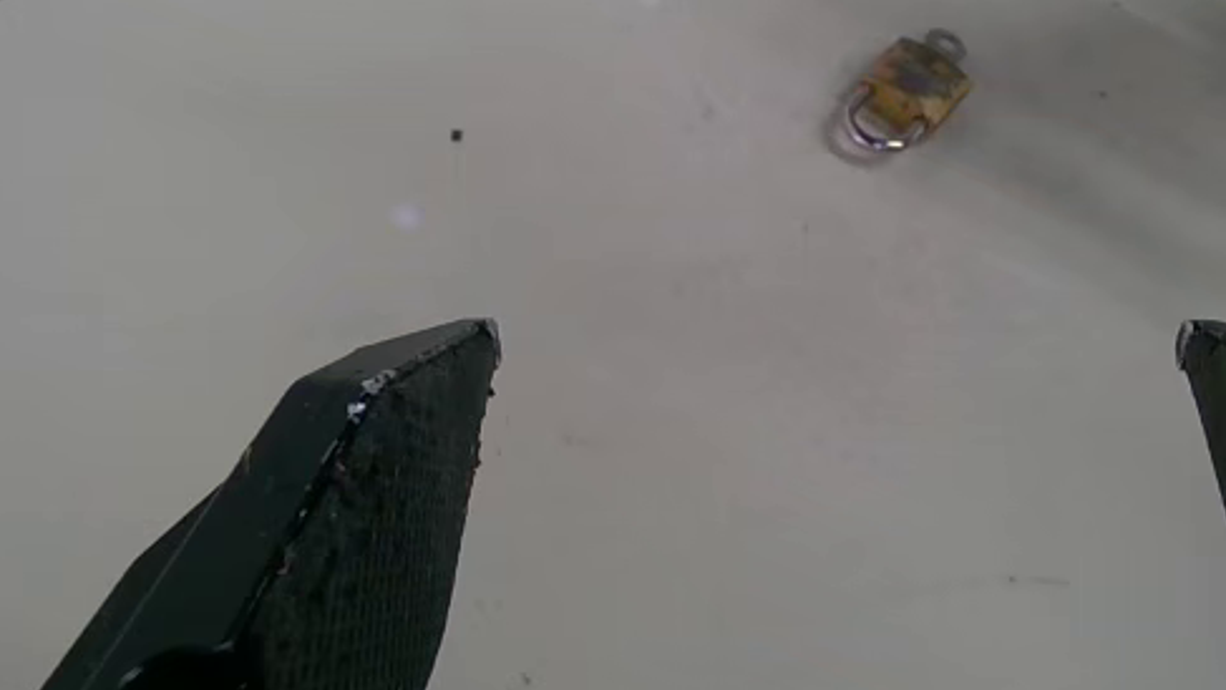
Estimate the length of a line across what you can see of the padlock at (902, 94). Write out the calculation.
Real size ≈ 2.5 cm
Edges: (871, 62), (938, 130)
Size in pixels = √((938 - 871)² + (130 - 62)²) = 95 px
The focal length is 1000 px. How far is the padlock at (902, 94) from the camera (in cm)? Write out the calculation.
Distance = focal length · real size / size in pixels = 1000 · 2.5 / 95 = 26.3 cm
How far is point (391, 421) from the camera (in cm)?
7.5
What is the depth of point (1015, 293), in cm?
21.6
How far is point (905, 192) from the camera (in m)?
0.226
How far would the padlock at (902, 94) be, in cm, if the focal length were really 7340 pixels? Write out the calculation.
Distance = focal length · real size / size in pixels = 7340 · 2.5 / 95 = 193.2 cm
